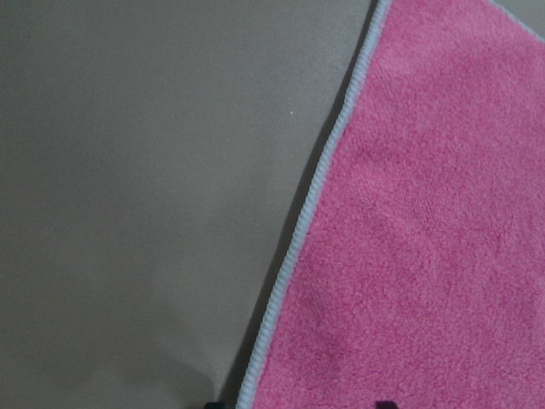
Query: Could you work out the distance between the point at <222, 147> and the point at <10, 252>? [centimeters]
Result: roughly 8.2cm
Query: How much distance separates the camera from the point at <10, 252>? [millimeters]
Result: roughly 132mm
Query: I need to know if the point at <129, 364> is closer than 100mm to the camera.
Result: no
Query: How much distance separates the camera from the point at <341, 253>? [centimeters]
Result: roughly 17.3cm
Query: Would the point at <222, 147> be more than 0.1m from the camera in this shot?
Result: yes
